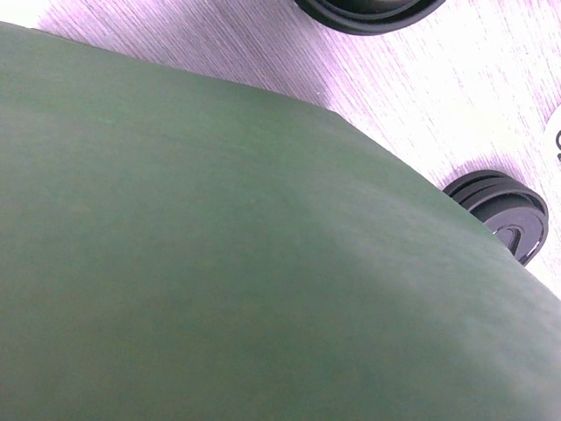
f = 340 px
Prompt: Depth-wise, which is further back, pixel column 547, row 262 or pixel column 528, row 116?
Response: Farther: pixel column 547, row 262

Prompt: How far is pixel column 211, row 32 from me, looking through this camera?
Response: Somewhere near 0.234 m.

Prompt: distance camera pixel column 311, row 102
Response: About 0.259 m from the camera.

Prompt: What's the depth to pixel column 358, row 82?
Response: Its depth is about 0.257 m.

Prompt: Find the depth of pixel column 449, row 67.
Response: Pixel column 449, row 67 sits about 0.257 m away.

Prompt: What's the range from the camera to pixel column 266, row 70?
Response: That's 0.247 m.

